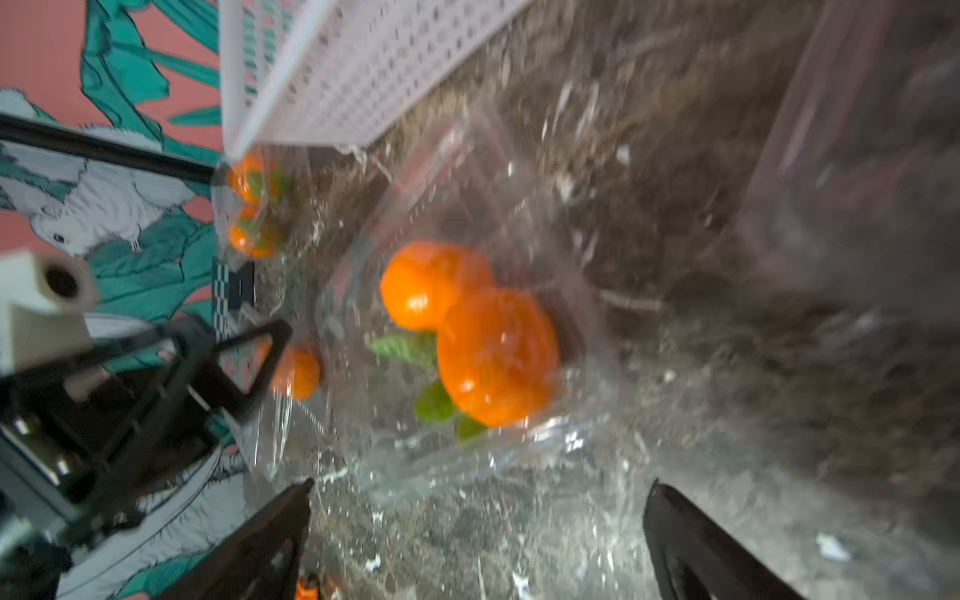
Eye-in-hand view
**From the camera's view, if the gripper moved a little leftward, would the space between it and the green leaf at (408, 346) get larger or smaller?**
Smaller

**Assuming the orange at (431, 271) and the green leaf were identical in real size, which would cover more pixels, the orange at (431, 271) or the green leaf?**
The orange

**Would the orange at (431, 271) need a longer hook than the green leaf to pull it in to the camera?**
No

